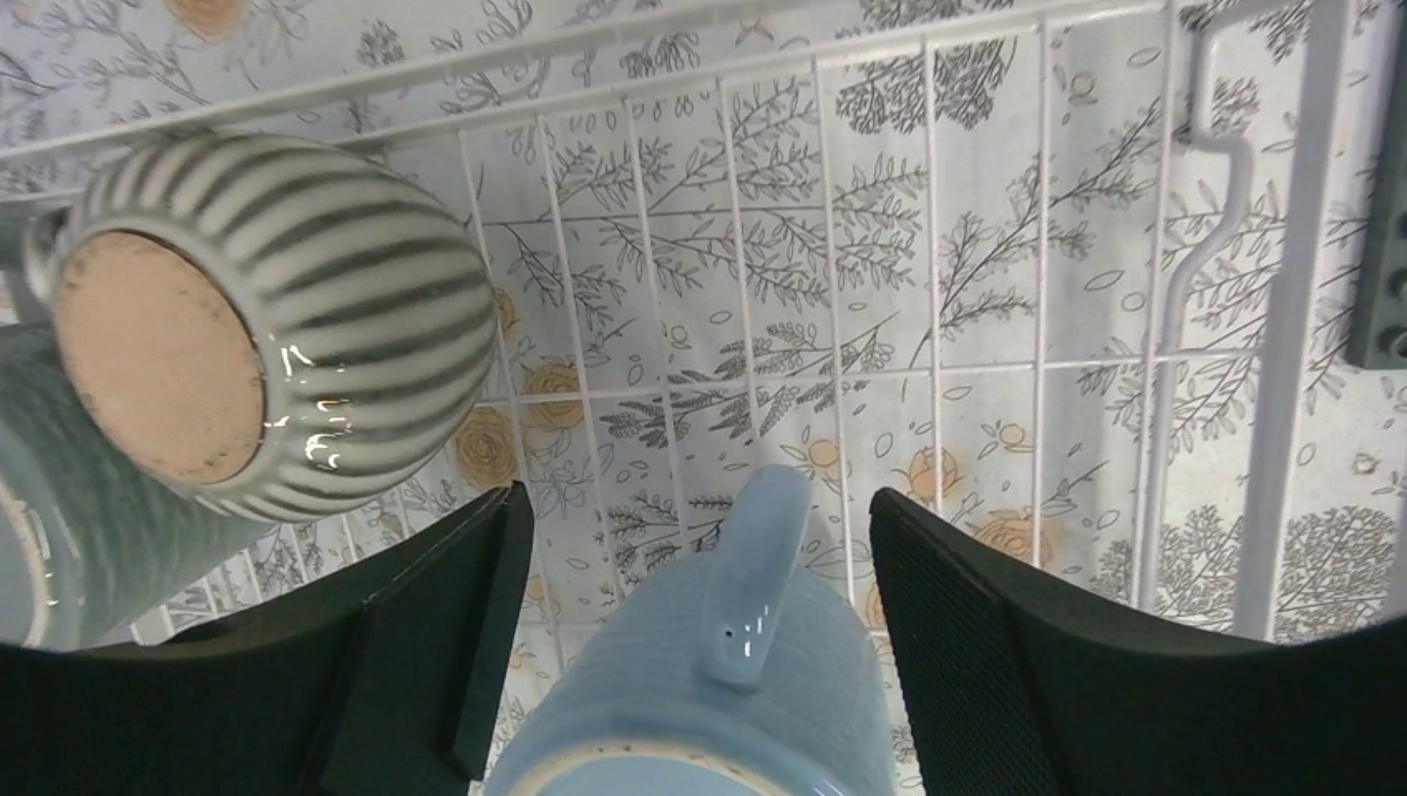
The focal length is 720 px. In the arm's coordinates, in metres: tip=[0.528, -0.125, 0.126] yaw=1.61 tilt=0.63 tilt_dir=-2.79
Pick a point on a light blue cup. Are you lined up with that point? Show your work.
Light blue cup: at (715, 700)
Spot straight below the gripper: (769, 375)
Error right in the picture: about 0.006 m, after correcting for the viewing angle (in raw pixels, the point is left of the landing spot)
Error up in the picture: about -0.041 m
Picture right, in the arm's axes = (cos(yaw), sin(yaw)) = (cos(1.61), sin(1.61)) = (-0.039, 0.999)
Picture up, in the arm's axes = (-sin(yaw), cos(yaw)) = (-0.999, -0.039)
Move = error right * picture right + error up * picture up = 0.006 * (-0.039, 0.999) + (-0.041) * (-0.999, -0.039) = (0.041, 0.008) m
Target = tip + move = (0.528, -0.125) + (0.041, 0.008) = (0.569, -0.117) m
Length of the move = sqrt(0.041^2 + 0.008^2) = 0.042 m
Lined up (within 0.02 m)? 0.042 >= 0.02, so no
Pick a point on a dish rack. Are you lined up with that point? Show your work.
Dish rack: at (808, 62)
Spot straight below the gripper: (769, 375)
Error right in the picture: about 0.010 m
Error up in the picture: about 0.102 m
Picture right, in the arm's axes = (cos(yaw), sin(yaw)) = (cos(1.61), sin(1.61)) = (-0.039, 0.999)
Picture up, in the arm's axes = (-sin(yaw), cos(yaw)) = (-0.999, -0.039)
Move = error right * picture right + error up * picture up = 0.010 * (-0.039, 0.999) + 0.102 * (-0.999, -0.039) = (-0.102, 0.006) m
Target = tip + move = (0.528, -0.125) + (-0.102, 0.006) = (0.426, -0.119) m
Length of the move = sqrt((-0.102)^2 + 0.006^2) = 0.102 m
Lined up (within 0.02 m)? 0.102 >= 0.02, so no
